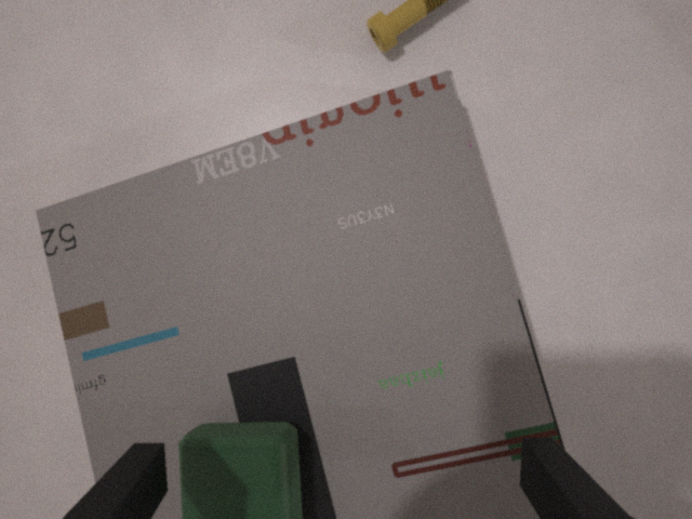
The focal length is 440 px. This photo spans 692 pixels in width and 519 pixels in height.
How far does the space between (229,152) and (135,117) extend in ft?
0.194

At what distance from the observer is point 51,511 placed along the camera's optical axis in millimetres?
178

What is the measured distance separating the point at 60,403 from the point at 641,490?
0.216 m

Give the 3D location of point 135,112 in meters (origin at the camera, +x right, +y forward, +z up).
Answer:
(-0.085, 0.177, 0.059)

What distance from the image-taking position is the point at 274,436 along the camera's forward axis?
12.6 cm

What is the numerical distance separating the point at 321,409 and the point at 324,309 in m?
0.031

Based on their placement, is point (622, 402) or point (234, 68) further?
point (234, 68)

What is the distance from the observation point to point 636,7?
0.481 feet

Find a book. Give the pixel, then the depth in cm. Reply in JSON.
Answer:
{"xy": [313, 310], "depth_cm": 14.0}

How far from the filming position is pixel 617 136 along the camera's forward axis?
146 mm

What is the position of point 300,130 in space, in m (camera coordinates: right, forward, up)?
(-0.015, 0.142, 0.042)

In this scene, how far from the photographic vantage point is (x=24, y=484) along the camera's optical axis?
0.180 meters

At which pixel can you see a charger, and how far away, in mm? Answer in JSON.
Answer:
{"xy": [240, 471], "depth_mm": 125}

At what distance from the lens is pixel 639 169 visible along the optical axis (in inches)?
5.71

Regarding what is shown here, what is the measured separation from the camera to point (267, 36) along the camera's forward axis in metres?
0.168

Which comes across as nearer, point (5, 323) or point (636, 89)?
point (636, 89)

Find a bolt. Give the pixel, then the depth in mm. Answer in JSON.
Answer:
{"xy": [398, 21], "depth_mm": 150}

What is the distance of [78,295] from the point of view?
0.506ft

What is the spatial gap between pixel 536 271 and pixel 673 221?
4.5cm

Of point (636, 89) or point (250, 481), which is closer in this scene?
point (250, 481)
